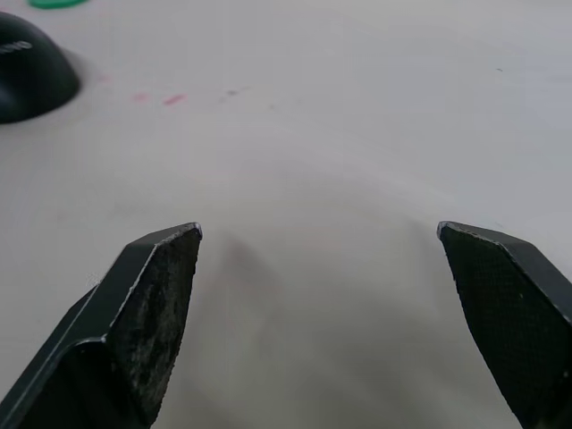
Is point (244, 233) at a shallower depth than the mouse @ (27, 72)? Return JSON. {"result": true}
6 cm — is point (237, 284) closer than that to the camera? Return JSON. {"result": false}
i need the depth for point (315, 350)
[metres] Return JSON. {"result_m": 0.093}
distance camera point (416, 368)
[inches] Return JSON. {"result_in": 3.2}
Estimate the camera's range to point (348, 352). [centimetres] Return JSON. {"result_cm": 9.1}
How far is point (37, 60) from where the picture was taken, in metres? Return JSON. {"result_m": 0.177}
